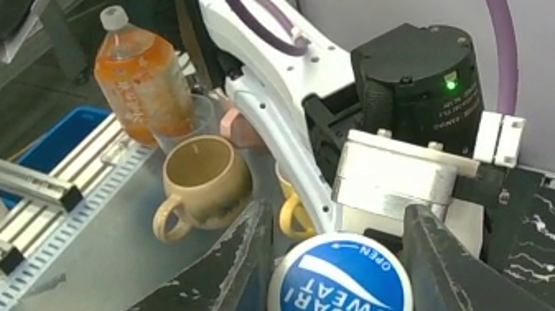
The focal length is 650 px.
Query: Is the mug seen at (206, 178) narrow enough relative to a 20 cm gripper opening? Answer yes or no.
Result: yes
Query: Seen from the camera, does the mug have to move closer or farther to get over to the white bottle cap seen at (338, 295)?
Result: closer
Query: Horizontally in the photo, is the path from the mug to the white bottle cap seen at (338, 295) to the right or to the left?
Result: right
